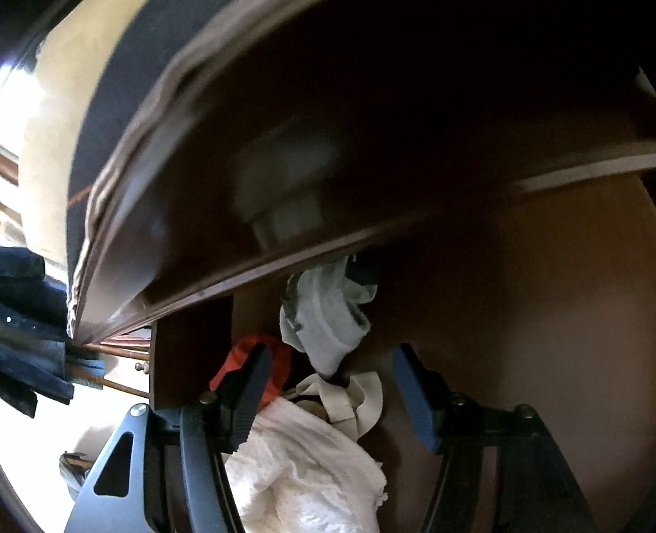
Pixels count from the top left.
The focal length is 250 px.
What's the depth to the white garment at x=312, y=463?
10.1 centimetres.
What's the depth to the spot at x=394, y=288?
15.6 centimetres.
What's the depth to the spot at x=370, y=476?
10.0 centimetres.
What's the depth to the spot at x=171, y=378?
12.5 centimetres.
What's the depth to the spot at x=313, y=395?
13.0 centimetres.
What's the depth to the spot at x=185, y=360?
13.9 centimetres.
